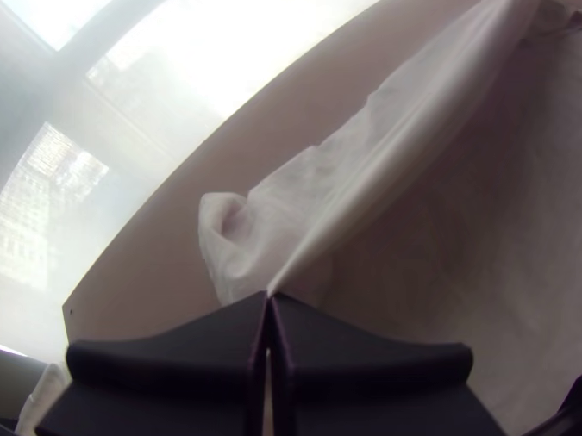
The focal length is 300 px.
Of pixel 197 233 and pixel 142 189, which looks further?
pixel 142 189

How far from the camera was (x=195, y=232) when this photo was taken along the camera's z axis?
25.5 cm

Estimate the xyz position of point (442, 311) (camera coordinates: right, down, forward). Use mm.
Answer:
(91, 54, 154)

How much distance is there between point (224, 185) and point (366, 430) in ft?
0.821

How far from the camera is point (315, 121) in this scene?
25.7 centimetres

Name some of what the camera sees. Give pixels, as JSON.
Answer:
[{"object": "shirt", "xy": [400, 147]}]

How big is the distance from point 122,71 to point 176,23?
3.73 inches

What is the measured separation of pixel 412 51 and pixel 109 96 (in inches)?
14.49

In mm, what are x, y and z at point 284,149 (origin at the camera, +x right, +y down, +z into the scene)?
(-5, -60, 256)

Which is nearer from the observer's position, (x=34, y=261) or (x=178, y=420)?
(x=178, y=420)

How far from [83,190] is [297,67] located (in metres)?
0.343

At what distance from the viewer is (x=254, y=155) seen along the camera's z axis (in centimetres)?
26.7

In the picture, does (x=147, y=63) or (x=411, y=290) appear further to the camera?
(x=147, y=63)

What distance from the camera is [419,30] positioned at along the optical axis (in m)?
0.261

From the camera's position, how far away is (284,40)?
0.394 meters

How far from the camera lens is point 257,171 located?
10.12 inches

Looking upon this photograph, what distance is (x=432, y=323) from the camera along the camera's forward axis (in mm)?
153

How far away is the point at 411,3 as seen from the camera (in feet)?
0.955
